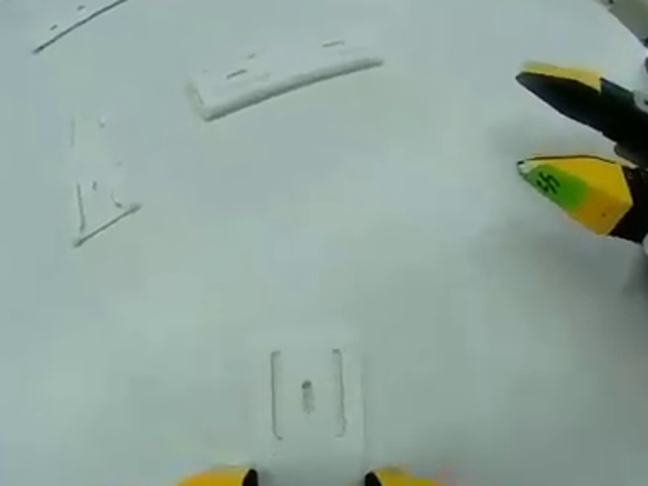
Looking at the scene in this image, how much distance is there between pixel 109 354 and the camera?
0.13 m

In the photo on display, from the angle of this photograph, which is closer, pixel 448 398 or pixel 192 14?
pixel 448 398

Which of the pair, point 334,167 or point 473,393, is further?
point 334,167

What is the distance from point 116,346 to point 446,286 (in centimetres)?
14.4

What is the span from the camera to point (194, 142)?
168 millimetres

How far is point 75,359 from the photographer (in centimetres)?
12.4

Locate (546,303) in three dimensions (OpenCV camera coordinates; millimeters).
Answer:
(106, 24, 141)

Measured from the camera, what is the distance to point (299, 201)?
6.10 inches

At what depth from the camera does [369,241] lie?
0.15m

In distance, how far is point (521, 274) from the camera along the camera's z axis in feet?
0.48

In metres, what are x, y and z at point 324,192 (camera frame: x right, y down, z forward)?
(0.001, -0.022, 0.157)

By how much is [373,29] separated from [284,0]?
0.07 metres

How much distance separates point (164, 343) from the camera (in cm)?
12.9

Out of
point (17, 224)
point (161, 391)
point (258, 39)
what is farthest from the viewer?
point (258, 39)

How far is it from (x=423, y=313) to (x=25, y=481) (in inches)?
8.39

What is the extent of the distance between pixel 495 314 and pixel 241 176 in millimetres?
129

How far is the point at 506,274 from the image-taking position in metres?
0.15

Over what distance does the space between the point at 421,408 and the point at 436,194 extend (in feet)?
0.31

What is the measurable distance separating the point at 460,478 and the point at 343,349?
0.07 meters

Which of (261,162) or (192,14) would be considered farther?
(192,14)

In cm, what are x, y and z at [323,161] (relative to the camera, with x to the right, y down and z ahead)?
(0.0, -3.9, 16.3)

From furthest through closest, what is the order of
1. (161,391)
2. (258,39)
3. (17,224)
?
(258,39), (17,224), (161,391)

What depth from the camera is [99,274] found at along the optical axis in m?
0.14
